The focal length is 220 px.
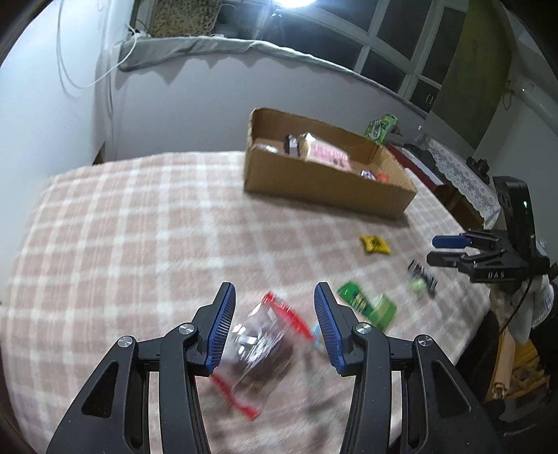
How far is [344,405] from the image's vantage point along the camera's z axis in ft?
0.398

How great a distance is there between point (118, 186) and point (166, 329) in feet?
0.635

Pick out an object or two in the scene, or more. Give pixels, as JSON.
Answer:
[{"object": "clear red-edged packet", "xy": [258, 353]}]

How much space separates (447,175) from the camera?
95.9 cm

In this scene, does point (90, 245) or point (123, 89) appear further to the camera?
point (123, 89)

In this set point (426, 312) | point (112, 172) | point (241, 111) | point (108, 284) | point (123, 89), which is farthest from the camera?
point (241, 111)

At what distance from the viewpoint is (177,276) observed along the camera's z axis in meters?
0.167

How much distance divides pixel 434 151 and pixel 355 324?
144.1 cm

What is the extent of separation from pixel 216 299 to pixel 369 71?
6.721 feet

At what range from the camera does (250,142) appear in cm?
22.3

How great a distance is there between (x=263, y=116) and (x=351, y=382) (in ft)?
1.271

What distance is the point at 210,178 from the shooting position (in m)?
0.264

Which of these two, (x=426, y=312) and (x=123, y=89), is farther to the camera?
(x=123, y=89)

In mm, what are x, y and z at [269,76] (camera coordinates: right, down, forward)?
(-19, -514, 574)

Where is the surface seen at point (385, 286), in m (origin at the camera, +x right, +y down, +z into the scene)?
(0.125, 0.061, 0.215)

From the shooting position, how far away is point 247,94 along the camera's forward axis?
0.600m

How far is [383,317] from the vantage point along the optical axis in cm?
18.0

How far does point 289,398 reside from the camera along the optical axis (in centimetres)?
12.1
